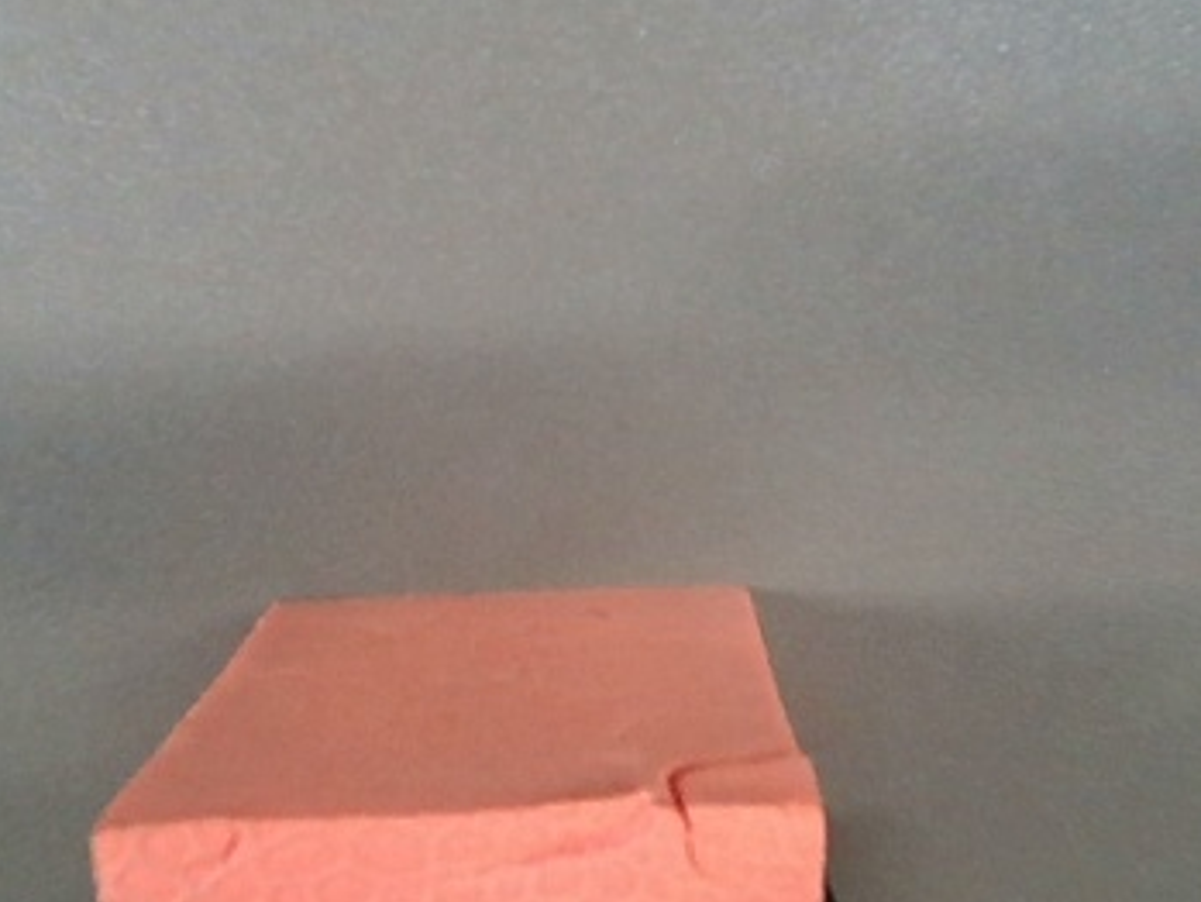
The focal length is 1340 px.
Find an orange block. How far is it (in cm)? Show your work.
Pixel: (459, 889)
Opposite edges: (98, 889), (820, 889)
Size in the image = 820 − 98 = 722 px
Real size ≈ 5.7 cm
Depth = focal length × real size ÷ size in the image = 1340 × 5.7 ÷ 722 = 10.6 cm
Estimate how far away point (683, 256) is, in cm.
15.9
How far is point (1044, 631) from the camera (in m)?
0.165
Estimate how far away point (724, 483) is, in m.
0.163
